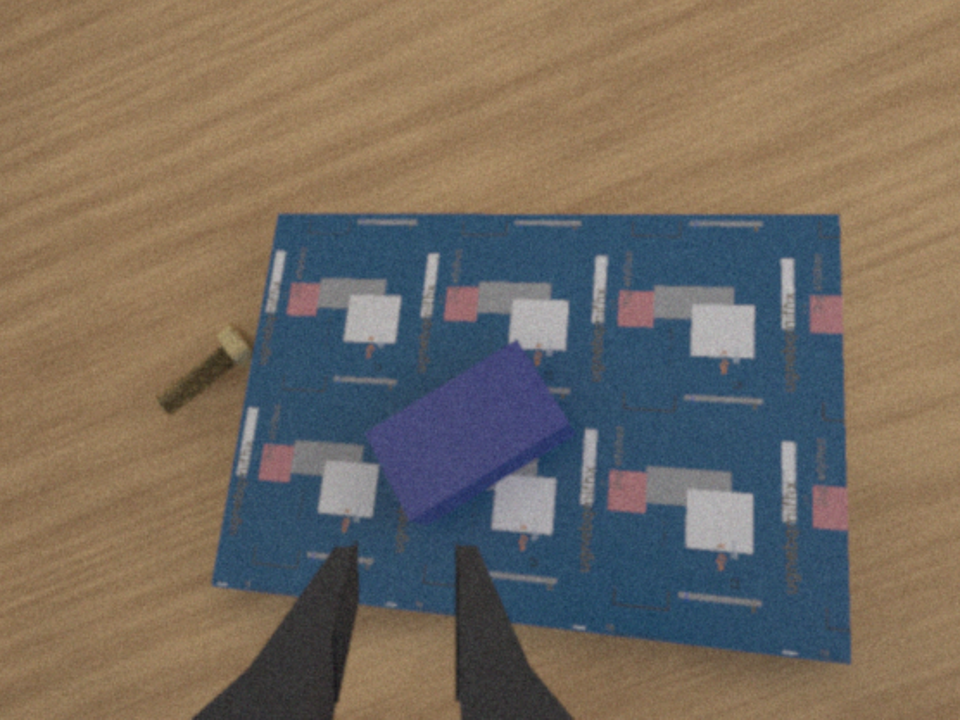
### how far ahead along the gripper direction is the block
Give it in cm. Just the number.
10.7

### Should you shift left or right to be lined up with the block?
right

### How far off is the bolt from the hand's fingertips in cm? Just the number.
18.5

### in gripper frame, up/down to the spot at column 442, row 87 in cm? Just the number. Positive means up.
10.1

### What left-right and up-down translation of the end effector aligns it with the spot at column 97, row 242, leaving depth alone in cm? Just the number. Use signs: + is right and up.
(-14.6, 3.6)

### If we only count the gripper's forward direction, how far is the spot at column 442, row 87 from the fingertips in cm? Just the number.
21.7

### What is the distance between the camera and the book in cm? Just the number.
28.8

